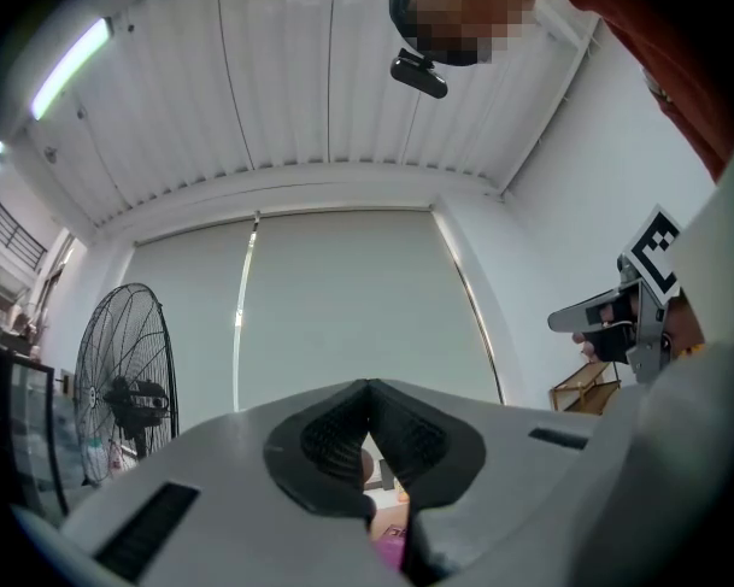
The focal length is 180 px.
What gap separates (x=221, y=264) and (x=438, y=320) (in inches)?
68.52

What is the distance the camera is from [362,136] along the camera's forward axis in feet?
4.347

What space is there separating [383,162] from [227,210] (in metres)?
1.608

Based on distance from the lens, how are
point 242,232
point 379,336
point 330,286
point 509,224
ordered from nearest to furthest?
point 379,336
point 330,286
point 242,232
point 509,224

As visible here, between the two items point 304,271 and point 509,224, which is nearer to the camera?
point 304,271

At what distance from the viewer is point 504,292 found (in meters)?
1.195

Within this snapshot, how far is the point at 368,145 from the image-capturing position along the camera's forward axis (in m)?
1.408

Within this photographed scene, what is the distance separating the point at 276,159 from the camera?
1345 mm

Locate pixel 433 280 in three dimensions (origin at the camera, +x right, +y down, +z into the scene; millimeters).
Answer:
(528, -106, 1395)

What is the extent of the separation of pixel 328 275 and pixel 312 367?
639 mm

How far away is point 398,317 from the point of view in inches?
47.78

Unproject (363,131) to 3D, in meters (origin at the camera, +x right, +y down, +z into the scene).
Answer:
(-0.025, -1.430, 1.287)

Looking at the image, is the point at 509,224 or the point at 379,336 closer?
the point at 379,336

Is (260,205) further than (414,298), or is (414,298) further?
(260,205)

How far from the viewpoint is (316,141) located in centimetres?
128.8

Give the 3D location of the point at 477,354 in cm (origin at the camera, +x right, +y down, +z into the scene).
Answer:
(80.3, 44.5, 116.4)

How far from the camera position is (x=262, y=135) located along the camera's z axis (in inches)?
43.63

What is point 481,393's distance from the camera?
3.413ft

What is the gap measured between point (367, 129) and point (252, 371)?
2.069m

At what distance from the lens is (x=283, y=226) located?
146.3 centimetres

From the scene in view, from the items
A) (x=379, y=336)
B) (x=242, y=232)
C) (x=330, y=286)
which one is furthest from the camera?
(x=242, y=232)

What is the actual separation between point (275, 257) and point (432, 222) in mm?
1505

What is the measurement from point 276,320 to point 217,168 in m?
1.606
